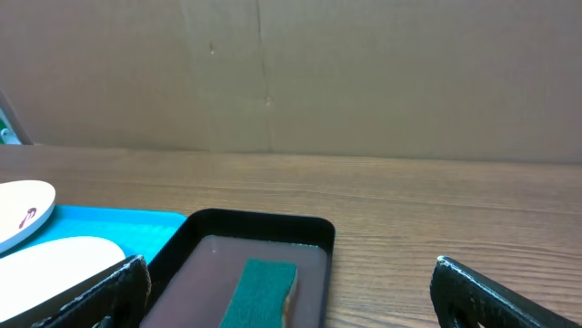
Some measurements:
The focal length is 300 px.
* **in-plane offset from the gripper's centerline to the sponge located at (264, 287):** 0.9 in to the left, 6.0 in down
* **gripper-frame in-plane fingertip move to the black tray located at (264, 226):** 1.3 in to the left, 6.2 in down
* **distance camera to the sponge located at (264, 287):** 11.0 in
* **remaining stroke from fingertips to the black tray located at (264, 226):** 9.3 in
